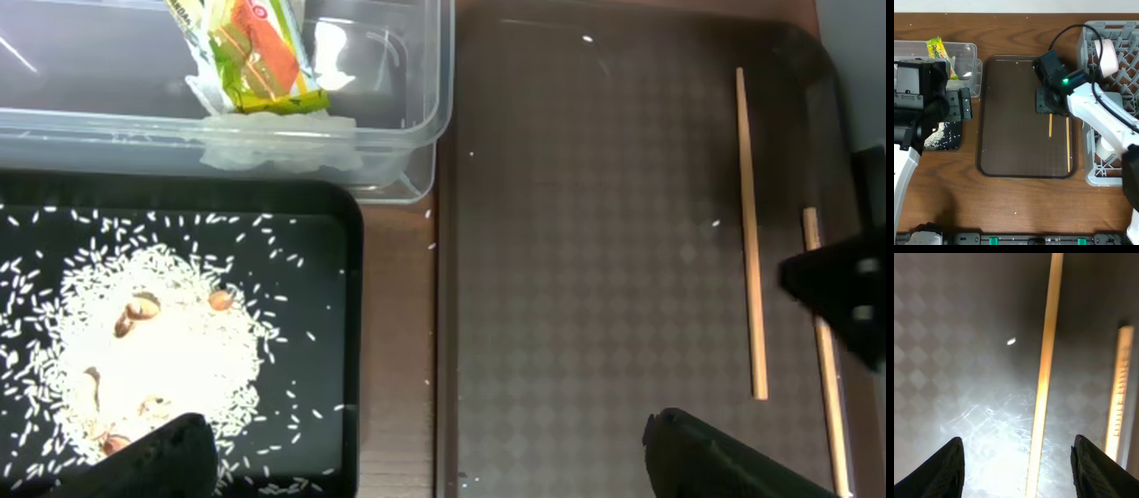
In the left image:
* **depth of the spot at pixel (214, 265):** 0.302 m
* **the black tray @ (315, 227) z-depth:** 0.317 m
* **depth of the spot at pixel (597, 300):** 0.336 m
* **the spot at pixel (866, 63) or the yellow-green wrapper @ (245, 41) in front:** the yellow-green wrapper @ (245, 41)
* **the spot at pixel (333, 84) depth (from camera):** 0.335 m
* **distance between the yellow-green wrapper @ (245, 41) and the black tray @ (315, 227):** 0.113 m
